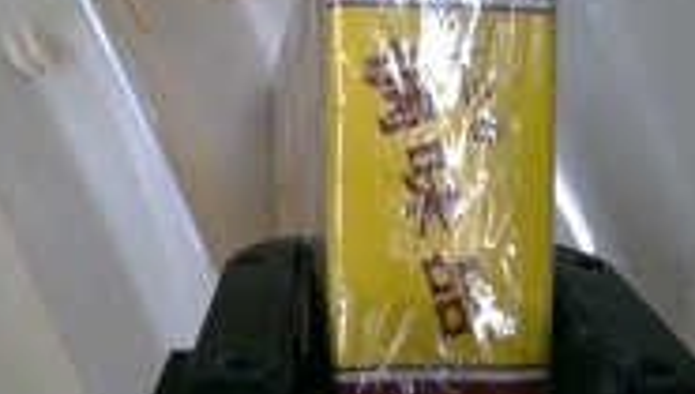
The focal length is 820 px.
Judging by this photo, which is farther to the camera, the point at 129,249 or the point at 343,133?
the point at 129,249

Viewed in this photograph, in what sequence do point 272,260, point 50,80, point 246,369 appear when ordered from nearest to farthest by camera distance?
point 246,369 → point 272,260 → point 50,80

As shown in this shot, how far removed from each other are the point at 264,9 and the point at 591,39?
0.080 metres

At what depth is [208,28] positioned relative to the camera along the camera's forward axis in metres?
0.195

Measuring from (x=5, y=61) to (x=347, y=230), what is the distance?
0.136 meters

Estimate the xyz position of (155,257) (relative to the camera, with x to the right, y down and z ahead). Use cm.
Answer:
(-4.6, 1.5, 19.5)

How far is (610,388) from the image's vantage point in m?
0.072

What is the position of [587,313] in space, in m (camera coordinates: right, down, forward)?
(0.024, 0.012, 0.082)

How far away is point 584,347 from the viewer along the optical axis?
0.253ft

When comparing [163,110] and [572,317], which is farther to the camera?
[163,110]

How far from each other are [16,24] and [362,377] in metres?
0.134

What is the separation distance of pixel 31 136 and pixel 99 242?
2.9 cm

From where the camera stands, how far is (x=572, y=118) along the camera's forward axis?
204 mm

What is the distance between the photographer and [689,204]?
202 mm

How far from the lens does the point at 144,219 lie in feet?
0.640

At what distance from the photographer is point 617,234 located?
20.4cm

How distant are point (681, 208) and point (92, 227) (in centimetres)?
14.4

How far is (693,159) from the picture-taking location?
0.197m

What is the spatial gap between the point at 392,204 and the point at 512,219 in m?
0.012

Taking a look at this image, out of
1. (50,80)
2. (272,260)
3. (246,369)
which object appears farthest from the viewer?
(50,80)

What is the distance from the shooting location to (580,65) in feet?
0.671

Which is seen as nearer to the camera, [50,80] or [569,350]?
[569,350]

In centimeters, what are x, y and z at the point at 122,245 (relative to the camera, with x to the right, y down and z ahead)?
(-5.4, 1.2, 19.5)
